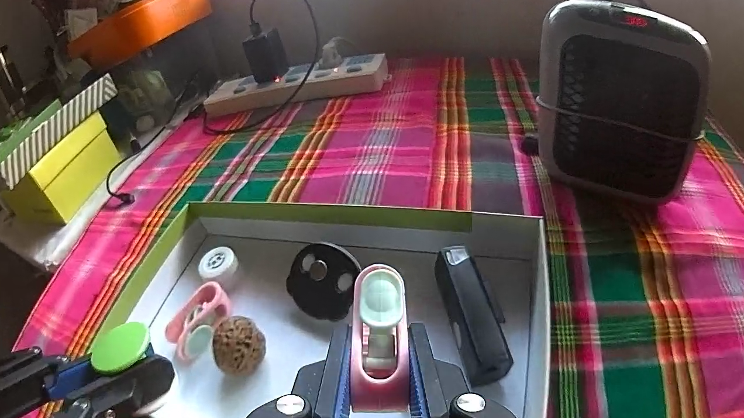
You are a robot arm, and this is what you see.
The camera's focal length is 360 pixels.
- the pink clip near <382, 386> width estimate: 0.7 inches
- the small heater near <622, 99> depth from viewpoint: 6.5 inches
